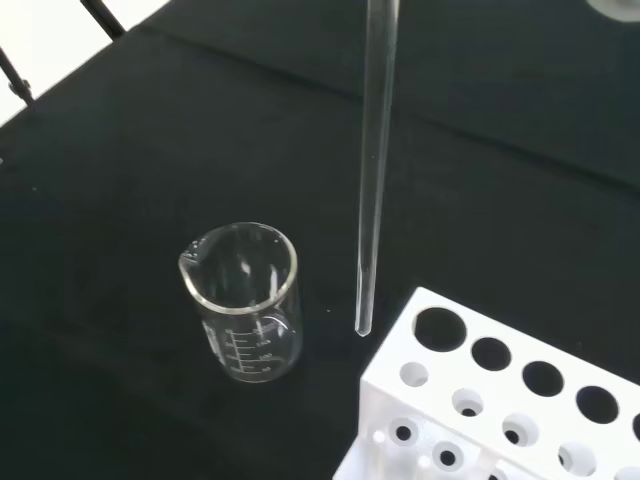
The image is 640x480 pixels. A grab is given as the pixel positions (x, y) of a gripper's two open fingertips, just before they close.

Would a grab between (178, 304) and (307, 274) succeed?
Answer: Yes

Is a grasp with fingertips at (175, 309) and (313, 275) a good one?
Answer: Yes

